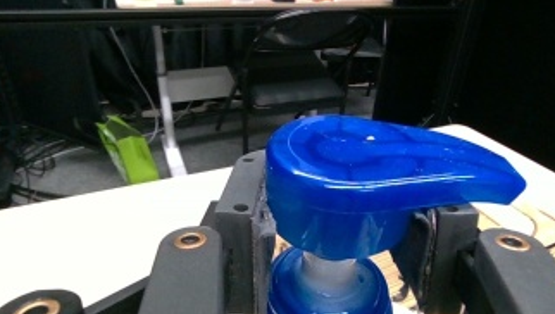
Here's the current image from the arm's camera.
Q: Which is closer to the camera if you compare the point at (262,99) and the point at (169,187)?
A: the point at (169,187)
Q: what is distance of the point at (168,37) to the camera
I need it in metres.
A: 1.94 m
Q: Camera distance of the point at (216,126) (metres)?
A: 2.07 m
Q: What distance is the point at (428,73) from the camera at (metres)?
A: 1.50 m
Q: i need the depth for the point at (488,45)
I need it in metres.
A: 1.36 m
Q: What distance separates the point at (530,66) from the camera (metres)?
A: 1.23 m
